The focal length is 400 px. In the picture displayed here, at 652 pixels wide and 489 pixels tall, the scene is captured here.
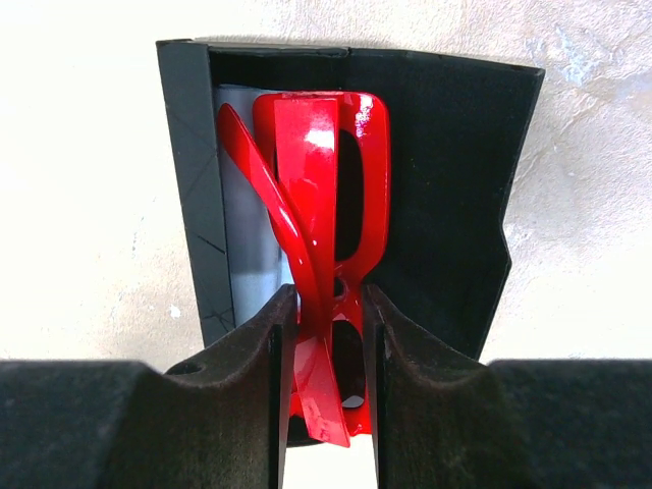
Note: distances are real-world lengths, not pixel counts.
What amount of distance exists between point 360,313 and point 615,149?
10.8 centimetres

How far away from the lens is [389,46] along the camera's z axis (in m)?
0.126

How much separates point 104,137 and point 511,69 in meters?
0.138

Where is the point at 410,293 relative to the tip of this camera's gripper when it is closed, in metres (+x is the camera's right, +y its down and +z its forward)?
(0.030, 0.001, 0.002)

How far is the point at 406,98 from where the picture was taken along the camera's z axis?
126mm

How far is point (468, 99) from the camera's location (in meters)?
0.116

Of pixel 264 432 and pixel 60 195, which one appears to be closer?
pixel 264 432

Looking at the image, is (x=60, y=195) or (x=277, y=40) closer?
(x=277, y=40)

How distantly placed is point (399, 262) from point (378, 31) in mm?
78

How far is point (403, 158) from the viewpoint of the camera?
135mm

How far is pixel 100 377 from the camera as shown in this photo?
0.034m

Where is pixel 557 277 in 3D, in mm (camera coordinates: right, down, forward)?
(94, 12, 165)

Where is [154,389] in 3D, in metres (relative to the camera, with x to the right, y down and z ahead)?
(-0.017, 0.013, 0.038)

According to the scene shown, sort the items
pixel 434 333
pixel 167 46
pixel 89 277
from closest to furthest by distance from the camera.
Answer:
1. pixel 167 46
2. pixel 434 333
3. pixel 89 277

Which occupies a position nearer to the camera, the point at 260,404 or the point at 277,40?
the point at 260,404

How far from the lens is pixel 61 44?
0.131 metres

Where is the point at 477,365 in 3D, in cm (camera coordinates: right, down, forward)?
(2.8, 2.2, 7.6)

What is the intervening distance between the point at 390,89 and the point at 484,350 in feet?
0.418

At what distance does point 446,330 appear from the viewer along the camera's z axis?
145 mm

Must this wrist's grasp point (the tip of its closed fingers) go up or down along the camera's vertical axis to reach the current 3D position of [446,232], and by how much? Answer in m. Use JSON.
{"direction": "up", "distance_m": 0.022}

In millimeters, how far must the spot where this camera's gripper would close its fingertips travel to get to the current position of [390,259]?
26

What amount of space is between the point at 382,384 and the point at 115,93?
0.429ft

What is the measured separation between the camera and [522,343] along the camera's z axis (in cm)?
18.4

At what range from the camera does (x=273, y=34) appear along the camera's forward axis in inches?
4.97

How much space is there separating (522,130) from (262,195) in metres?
0.077

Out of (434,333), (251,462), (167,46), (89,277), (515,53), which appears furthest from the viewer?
(89,277)

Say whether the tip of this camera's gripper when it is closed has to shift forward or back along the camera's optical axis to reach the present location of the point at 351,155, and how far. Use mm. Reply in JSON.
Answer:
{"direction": "back", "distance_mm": 19}
